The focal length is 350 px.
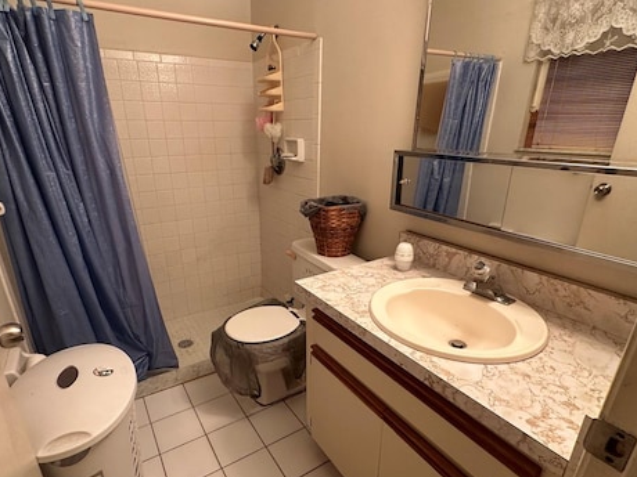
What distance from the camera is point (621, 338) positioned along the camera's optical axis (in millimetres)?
884

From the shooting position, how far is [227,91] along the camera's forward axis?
7.37 ft

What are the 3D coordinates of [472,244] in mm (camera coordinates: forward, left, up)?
(1205, -512, -28)

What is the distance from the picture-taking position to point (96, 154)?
4.89 ft

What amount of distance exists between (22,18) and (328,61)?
3.99ft

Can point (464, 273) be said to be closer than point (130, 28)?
Yes

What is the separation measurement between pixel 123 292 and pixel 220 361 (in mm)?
628

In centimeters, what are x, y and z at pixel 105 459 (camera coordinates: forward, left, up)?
(90, 61, -64)

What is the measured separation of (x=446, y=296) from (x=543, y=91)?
61 centimetres

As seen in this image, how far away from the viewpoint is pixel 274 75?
187 cm

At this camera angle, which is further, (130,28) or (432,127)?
(130,28)

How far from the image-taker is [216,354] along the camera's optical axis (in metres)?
1.62

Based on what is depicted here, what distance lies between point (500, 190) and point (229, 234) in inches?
71.9

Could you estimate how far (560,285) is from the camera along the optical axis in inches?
38.5

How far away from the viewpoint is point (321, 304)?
1053 millimetres

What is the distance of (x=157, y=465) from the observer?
1.34m

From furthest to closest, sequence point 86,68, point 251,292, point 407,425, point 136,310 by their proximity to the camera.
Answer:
1. point 251,292
2. point 136,310
3. point 86,68
4. point 407,425

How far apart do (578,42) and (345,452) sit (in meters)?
1.32

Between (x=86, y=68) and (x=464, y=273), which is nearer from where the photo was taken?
(x=464, y=273)

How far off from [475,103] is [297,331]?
3.72 feet

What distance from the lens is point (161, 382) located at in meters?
1.77

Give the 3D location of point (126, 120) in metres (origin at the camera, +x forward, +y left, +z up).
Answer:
(1.95, 1.10, 0.66)

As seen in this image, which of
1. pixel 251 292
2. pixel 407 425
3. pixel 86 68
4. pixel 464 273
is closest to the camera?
pixel 407 425
